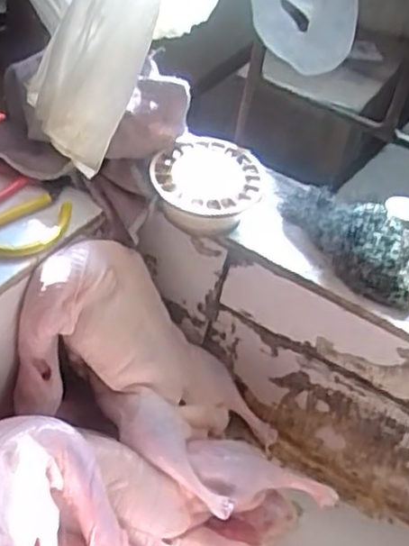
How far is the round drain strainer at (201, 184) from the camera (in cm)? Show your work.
Opposite edges: (151, 184), (268, 184)
True size ≈ 10.1 cm
Size in the image = 268 − 151 = 117 px
Focal length ≈ 700 px
Distance from the camera = focal length × true size / size in the image = 700 × 10.1 / 117 = 60.4 cm
